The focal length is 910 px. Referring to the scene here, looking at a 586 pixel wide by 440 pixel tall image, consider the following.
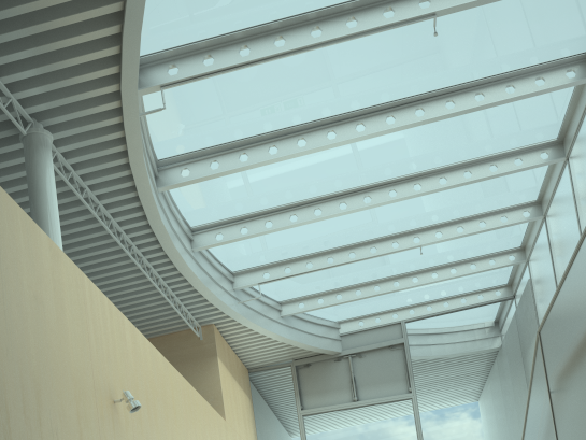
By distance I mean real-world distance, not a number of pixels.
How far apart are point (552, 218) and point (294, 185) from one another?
12.0 feet

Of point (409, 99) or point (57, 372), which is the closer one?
point (57, 372)

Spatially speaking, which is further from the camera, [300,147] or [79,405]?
[300,147]

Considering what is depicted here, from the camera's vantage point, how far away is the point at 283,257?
12.9 meters

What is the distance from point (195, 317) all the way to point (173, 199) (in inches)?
106

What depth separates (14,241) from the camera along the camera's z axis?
619 cm

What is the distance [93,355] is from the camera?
7.26m

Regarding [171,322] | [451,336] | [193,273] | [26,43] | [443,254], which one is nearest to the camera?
[26,43]

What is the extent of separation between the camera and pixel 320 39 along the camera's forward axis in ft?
27.1

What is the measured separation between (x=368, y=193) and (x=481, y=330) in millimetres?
5399

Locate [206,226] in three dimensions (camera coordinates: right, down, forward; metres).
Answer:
(-1.02, 0.10, 11.48)

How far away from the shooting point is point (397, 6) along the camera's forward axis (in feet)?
27.2

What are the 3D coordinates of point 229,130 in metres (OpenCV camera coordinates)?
(-0.61, -0.80, 9.63)

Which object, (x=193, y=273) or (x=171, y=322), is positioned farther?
(x=171, y=322)

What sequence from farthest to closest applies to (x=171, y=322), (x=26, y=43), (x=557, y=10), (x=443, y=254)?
(x=443, y=254) → (x=171, y=322) → (x=557, y=10) → (x=26, y=43)

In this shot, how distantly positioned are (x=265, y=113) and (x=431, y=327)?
7.52 metres

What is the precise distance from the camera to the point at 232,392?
13.9 metres

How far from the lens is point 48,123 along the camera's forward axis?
7.90m

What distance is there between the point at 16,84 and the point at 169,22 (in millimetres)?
1295

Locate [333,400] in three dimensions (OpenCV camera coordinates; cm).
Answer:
(70, 300, 1572)

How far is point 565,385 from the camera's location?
486 centimetres

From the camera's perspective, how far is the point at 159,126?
9282 millimetres

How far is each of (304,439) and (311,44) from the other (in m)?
8.72
